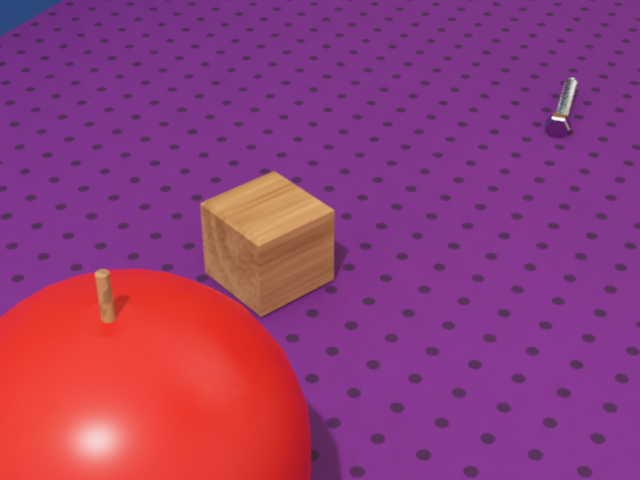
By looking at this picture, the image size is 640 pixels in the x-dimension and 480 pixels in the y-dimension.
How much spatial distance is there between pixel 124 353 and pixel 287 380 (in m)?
0.034

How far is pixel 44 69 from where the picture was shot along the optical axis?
42.3cm

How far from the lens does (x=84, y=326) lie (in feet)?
0.635

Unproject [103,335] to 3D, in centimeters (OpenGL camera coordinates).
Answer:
(-3.8, -1.7, -19.1)

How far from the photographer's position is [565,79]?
417mm

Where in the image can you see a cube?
[268, 242]

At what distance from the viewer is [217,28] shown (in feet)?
1.491

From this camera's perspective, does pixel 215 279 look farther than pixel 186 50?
No

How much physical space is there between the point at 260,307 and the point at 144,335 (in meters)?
0.105

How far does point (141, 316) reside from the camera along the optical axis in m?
0.196

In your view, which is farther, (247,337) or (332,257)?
(332,257)

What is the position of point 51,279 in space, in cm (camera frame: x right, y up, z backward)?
(-7.7, -1.1, -31.4)

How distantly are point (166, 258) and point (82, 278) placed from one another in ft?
0.365

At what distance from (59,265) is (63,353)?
0.135 metres

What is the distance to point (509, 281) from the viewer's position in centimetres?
31.4

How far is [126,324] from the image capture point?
19.4cm

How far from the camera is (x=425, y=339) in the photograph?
0.962 ft
